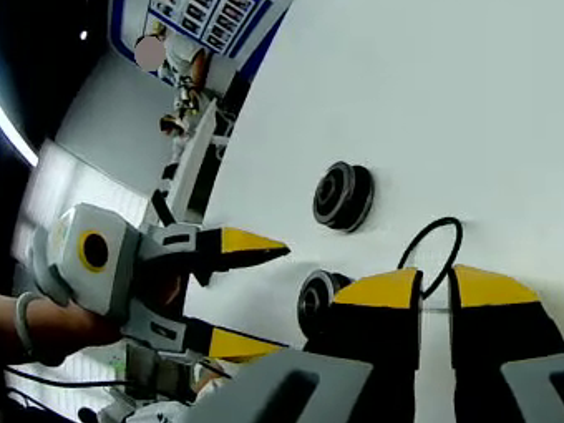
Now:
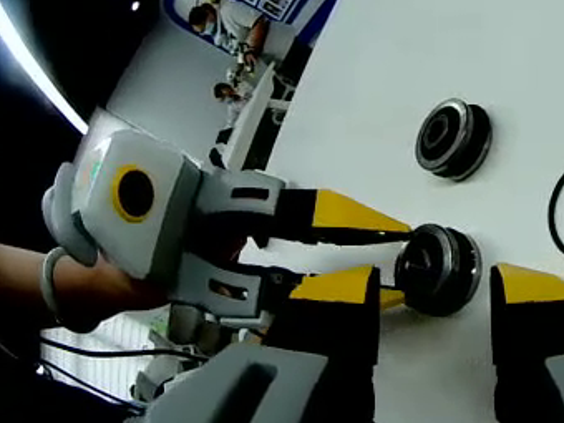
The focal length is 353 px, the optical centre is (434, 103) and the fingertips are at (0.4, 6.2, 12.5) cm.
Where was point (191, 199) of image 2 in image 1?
[134, 253]
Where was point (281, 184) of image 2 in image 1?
[197, 229]
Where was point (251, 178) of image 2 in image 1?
[177, 228]
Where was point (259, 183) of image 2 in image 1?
[183, 230]
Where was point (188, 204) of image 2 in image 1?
[132, 257]
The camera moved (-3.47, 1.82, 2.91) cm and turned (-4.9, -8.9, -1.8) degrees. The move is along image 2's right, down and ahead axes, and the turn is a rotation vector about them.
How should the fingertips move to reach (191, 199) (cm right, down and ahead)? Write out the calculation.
Same point in image 1: (134, 253)
Lens distortion: too large to triangulate
Estimated depth ~ 15.7 cm
Right of the camera ~ -13.5 cm
Down from the camera ~ 5.4 cm
Offset = (right, down, depth) - fingertips = (-13.5, 5.4, 15.7) - (0.4, 6.2, 12.5) = (-13.9, -0.8, 3.2) cm
Between the fingers? no
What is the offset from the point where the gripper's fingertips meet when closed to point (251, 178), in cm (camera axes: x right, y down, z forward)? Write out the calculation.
Same point in image 1: (177, 228)
Lens distortion: too large to triangulate
Estimated depth ~ 17.0 cm
Right of the camera ~ -10.0 cm
Down from the camera ~ 4.1 cm
Offset = (right, down, depth) - fingertips = (-10.0, 4.1, 17.0) - (0.4, 6.2, 12.5) = (-10.4, -2.1, 4.5) cm
Between the fingers? no
